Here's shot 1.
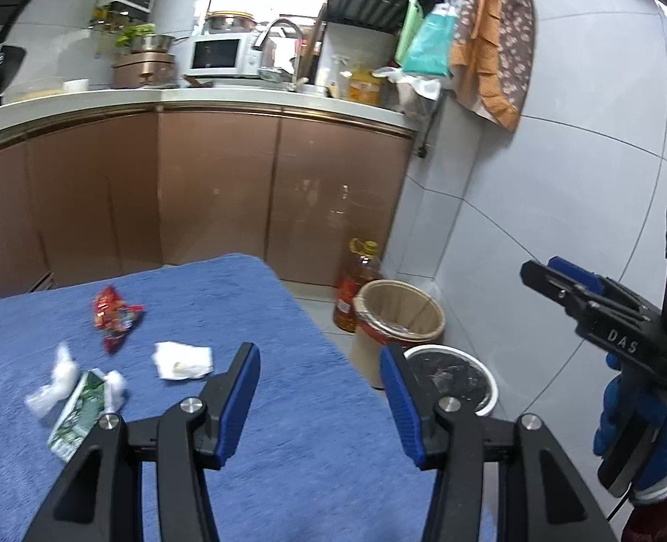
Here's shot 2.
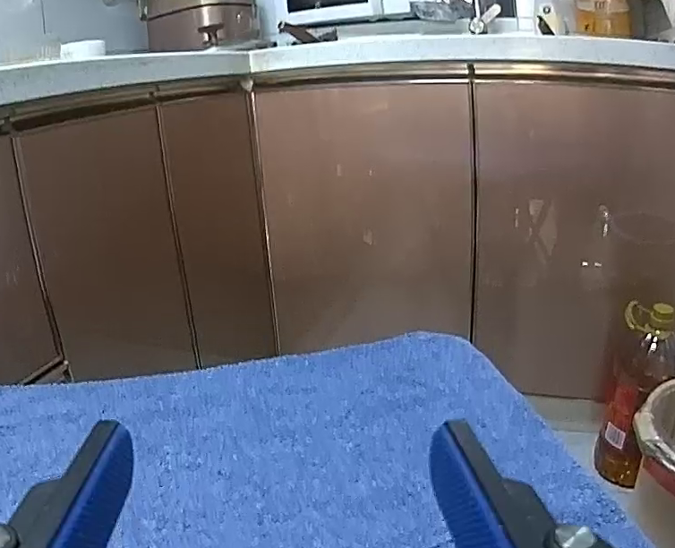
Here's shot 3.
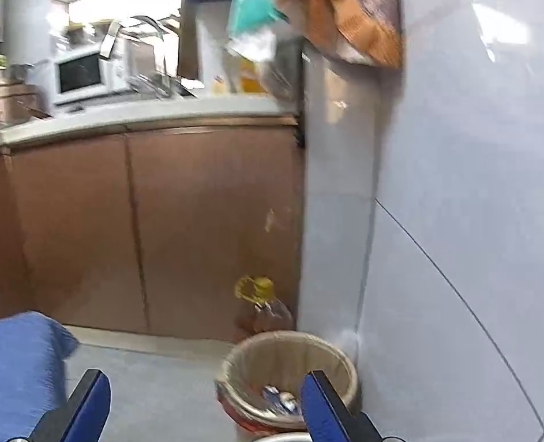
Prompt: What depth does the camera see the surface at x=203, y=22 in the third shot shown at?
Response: 128.4 cm

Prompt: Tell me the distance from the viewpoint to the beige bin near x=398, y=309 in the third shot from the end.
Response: 100.5 cm

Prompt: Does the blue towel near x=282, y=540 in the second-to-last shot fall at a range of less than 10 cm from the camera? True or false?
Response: false

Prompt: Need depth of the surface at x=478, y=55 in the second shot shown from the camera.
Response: 91.6 cm

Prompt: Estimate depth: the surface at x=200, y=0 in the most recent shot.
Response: 123.9 cm

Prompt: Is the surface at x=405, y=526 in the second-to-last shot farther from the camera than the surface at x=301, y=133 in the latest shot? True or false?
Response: false

